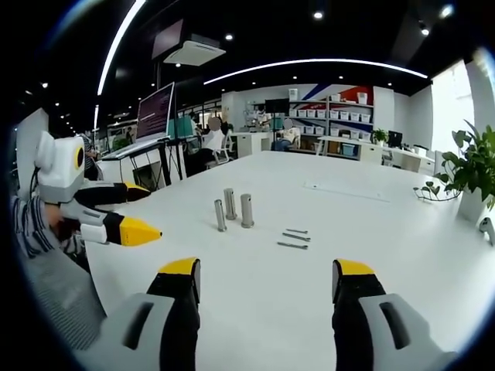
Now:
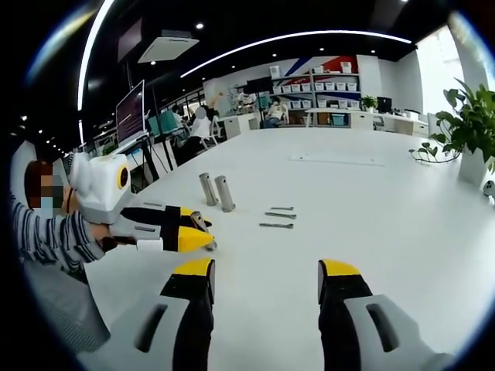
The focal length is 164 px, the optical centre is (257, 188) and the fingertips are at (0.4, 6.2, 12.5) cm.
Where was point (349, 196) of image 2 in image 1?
[356, 226]
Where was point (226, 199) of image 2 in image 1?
[247, 216]
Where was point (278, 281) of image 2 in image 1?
[294, 293]
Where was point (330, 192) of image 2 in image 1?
[340, 221]
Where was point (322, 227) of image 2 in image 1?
[332, 251]
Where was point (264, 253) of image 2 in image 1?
[281, 268]
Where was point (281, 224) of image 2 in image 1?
[296, 245]
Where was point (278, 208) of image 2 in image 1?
[293, 230]
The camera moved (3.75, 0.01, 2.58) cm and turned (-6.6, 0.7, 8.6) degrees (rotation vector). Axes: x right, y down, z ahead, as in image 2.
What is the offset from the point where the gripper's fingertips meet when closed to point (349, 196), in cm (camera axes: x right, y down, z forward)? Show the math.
Match in image 1: (356, 226)
Lens distortion: too large to triangulate
Depth by eye ≈ 27.3 cm
Right of the camera ≈ 17.2 cm
Down from the camera ≈ 1.5 cm
Offset = (right, down, depth) - fingertips = (17.2, 1.5, 27.3) - (0.4, 6.2, 12.5) = (16.8, -4.7, 14.8) cm
Between the fingers? no
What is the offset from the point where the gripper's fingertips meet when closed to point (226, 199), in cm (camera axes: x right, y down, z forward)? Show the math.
Match in image 1: (247, 216)
Lens distortion: small
Without the rotation = (247, 216) rotated by (6.6, -0.7, -8.6) degrees = (248, 198)
Shift in x = 248 - 226 = 22 px
Pixels from centre = 248 - 257 = -9 px
Depth = (focal length · move right - pixels from centre · move ahead) / shift = (164 · 3.75 - (-9) · 2.58) / 22 = (615 - (-23.22)) / 22 = 638.22 / 22 = 29.0 cm
Right of the camera ≈ -5.6 cm
Down from the camera ≈ 1.8 cm
Offset = (right, down, depth) - fingertips = (-5.6, 1.8, 29.0) - (0.4, 6.2, 12.5) = (-6.0, -4.4, 16.5) cm
Between the fingers? no
